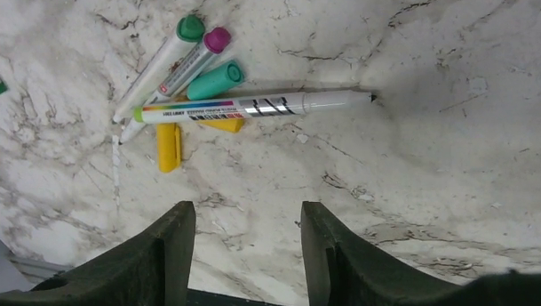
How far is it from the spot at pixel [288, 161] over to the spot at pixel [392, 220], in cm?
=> 6.3cm.
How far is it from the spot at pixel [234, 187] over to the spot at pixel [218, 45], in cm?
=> 9.9cm.
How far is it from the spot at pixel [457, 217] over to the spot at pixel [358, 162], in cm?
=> 5.3cm.
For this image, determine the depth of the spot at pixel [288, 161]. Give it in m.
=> 0.212m.
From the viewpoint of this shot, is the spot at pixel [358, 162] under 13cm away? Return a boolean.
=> False
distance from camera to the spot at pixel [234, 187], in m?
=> 0.247m.
